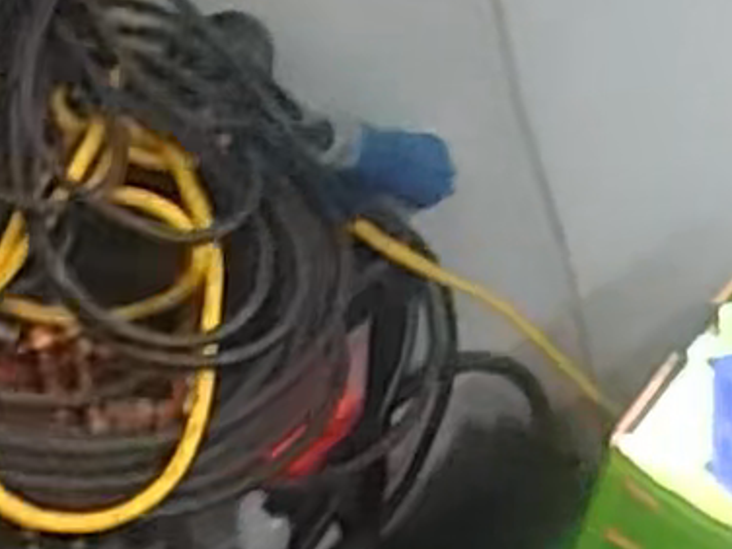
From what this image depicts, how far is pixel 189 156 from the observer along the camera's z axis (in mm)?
879

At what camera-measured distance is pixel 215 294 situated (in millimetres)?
797

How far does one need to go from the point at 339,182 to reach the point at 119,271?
0.199 m

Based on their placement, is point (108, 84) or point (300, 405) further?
point (108, 84)

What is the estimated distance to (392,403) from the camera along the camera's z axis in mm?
1111

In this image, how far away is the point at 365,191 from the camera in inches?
40.28

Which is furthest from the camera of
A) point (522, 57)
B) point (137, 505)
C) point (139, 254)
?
point (522, 57)

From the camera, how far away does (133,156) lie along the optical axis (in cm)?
88.2

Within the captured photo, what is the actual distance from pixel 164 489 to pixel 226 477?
0.038m

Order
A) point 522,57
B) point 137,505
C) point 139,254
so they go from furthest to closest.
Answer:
point 522,57, point 139,254, point 137,505

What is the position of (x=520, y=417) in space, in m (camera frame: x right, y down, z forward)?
(0.120, 0.111, 1.089)

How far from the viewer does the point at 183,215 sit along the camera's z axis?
81.5cm

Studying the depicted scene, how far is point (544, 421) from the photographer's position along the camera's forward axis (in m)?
1.084

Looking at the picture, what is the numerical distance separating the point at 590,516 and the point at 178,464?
306 millimetres

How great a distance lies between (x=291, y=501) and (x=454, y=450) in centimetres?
13.6

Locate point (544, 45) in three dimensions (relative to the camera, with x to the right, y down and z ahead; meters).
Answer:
(0.130, -0.167, 1.023)

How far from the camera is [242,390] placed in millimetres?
789

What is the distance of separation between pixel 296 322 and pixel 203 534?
380 mm

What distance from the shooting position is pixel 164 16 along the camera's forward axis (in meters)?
0.939

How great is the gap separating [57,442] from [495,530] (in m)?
0.448

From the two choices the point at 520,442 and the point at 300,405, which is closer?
the point at 300,405

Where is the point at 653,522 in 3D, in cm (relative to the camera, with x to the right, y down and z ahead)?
(10.7, 9.3, 52.0)

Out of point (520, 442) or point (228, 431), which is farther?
point (520, 442)
